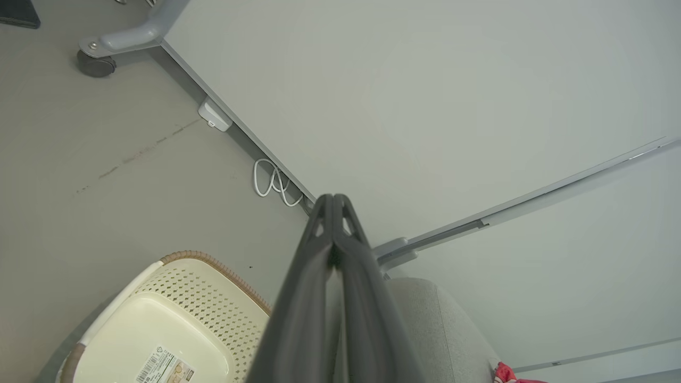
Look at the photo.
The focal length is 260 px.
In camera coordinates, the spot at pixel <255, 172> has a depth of 31.0 inches.
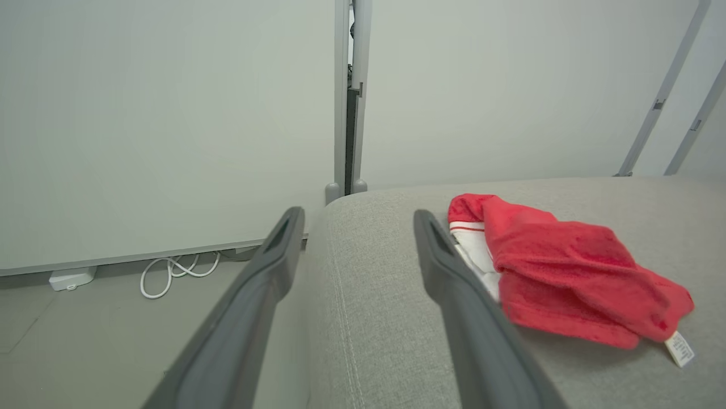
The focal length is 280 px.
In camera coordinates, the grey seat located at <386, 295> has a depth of 11.1 inches.
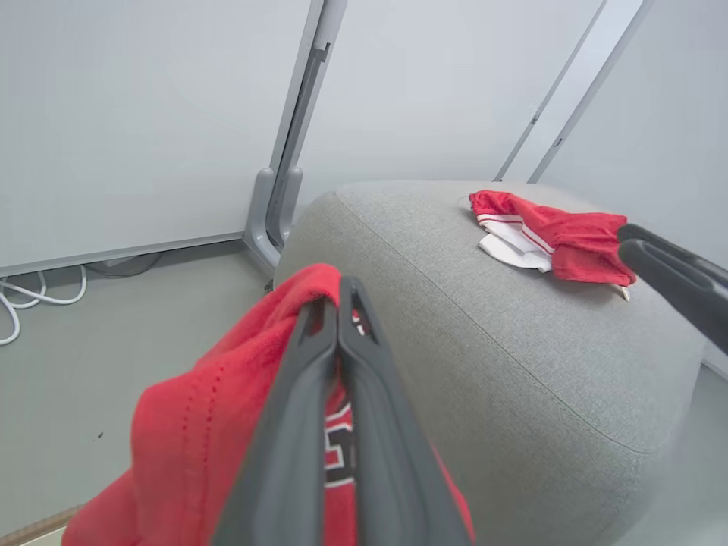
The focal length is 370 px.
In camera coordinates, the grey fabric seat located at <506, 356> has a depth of 15.2 inches.
